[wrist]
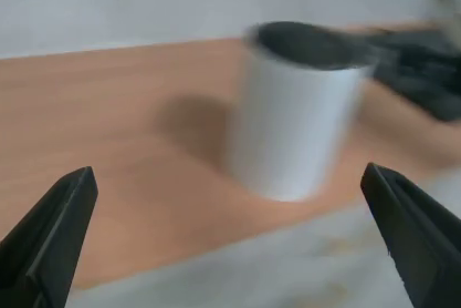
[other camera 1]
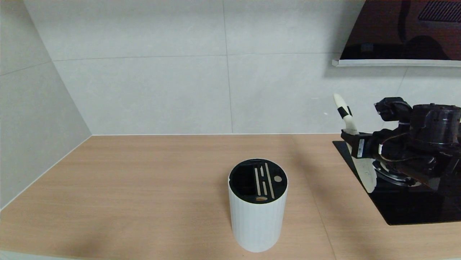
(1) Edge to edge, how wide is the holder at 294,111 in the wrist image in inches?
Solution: 5.3
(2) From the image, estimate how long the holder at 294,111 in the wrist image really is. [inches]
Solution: 8.9
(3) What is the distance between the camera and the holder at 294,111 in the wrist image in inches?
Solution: 16.3
